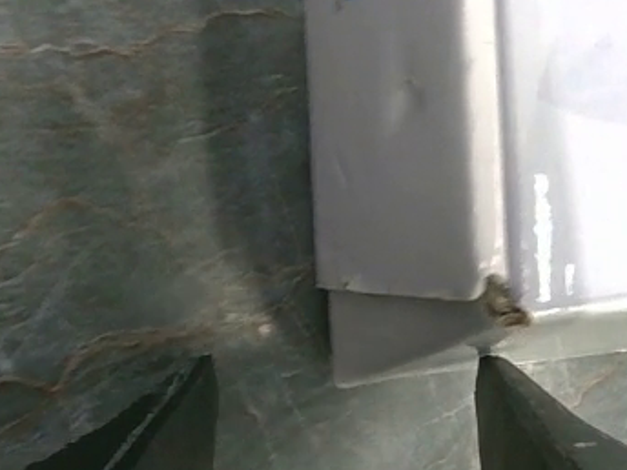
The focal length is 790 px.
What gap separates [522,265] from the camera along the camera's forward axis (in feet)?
0.35

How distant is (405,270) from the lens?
0.12m

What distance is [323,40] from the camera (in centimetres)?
15.5

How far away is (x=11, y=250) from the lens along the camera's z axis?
142mm

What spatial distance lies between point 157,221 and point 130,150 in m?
0.01

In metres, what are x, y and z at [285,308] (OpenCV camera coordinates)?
(-0.006, 0.015, 0.160)

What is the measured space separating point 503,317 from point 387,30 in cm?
5.1

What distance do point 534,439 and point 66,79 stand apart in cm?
10.2

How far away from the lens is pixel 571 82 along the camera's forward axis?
112 millimetres

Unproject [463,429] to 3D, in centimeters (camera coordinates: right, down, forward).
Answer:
(3.4, 4.4, 17.5)

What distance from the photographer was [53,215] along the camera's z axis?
14.5cm

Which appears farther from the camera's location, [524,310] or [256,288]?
[256,288]

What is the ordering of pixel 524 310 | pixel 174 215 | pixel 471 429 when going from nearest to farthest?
pixel 524 310, pixel 174 215, pixel 471 429

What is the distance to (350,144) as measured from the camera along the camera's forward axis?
0.469 feet

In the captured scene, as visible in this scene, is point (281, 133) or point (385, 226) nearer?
point (385, 226)

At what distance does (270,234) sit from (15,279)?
48mm

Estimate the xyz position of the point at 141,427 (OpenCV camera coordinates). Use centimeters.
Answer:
(-2.3, 2.6, 10.6)

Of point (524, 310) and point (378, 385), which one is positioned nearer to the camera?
point (524, 310)

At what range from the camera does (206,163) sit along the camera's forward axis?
0.509 ft

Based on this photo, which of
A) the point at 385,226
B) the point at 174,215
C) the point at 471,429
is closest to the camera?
the point at 385,226

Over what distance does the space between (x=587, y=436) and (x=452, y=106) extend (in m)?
0.05

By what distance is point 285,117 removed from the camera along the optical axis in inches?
6.36

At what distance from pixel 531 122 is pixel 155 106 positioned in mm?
74
